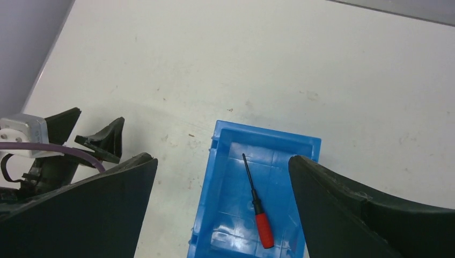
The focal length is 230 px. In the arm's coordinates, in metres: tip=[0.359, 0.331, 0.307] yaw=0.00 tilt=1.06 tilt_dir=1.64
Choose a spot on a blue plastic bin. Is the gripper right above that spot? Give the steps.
Blue plastic bin: at (206, 194)
Going straight down, the gripper lands at: (245, 166)
Offset right in the picture: about -0.049 m
Offset up in the picture: about -0.040 m
Picture right, in the arm's axes = (cos(yaw), sin(yaw)) = (cos(0.00), sin(0.00)) = (1.000, 0.000)
Picture up, in the arm's axes = (-sin(yaw), cos(yaw)) = (0.000, 1.000)
Move = offset right * picture right + offset up * picture up = -0.049 * (1.000, 0.000) + (-0.040) * (0.000, 1.000) = (-0.049, -0.040) m
Goal = tip + move = (0.359, 0.331) + (-0.049, -0.040) = (0.310, 0.291) m
Distance to move = sqrt((-0.049)^2 + (-0.040)^2) = 0.063 m
Lined up (within 0.02 m)? 0.063 >= 0.02, so no
